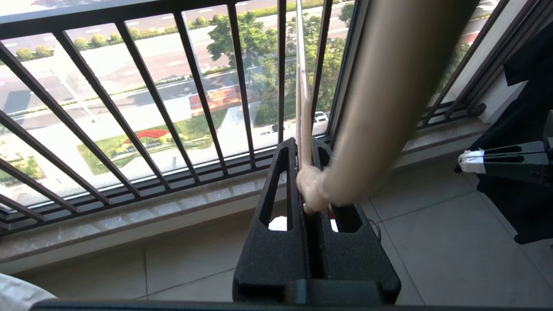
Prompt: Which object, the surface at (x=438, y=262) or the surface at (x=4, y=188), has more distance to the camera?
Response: The surface at (x=438, y=262)

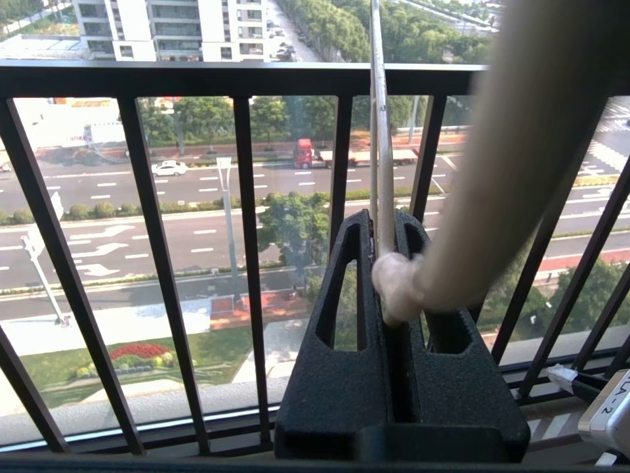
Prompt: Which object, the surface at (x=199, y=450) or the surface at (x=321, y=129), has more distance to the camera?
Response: The surface at (x=199, y=450)

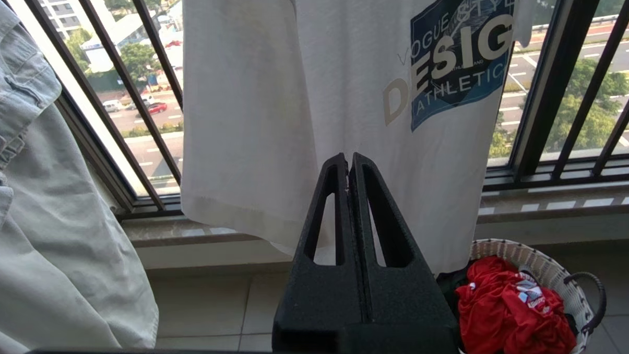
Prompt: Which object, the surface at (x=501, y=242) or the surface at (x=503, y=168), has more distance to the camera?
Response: The surface at (x=503, y=168)

